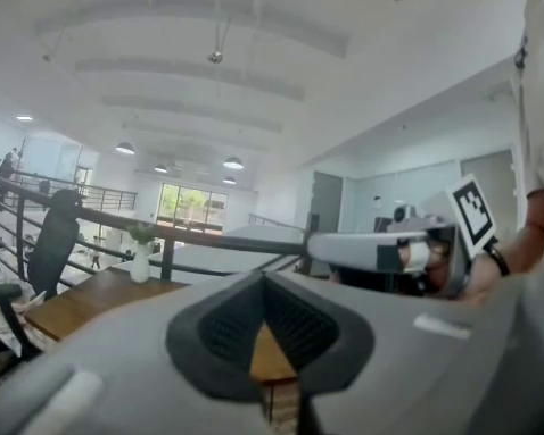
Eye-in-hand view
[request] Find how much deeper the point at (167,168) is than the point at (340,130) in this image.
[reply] 3.79 m
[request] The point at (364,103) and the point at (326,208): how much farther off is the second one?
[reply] 2.65 m
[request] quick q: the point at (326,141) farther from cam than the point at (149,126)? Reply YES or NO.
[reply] NO
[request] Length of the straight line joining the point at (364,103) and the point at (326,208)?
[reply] 2.87 m
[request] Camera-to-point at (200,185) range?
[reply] 6.46 m
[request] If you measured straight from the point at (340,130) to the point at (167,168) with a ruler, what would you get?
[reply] 6.34 m
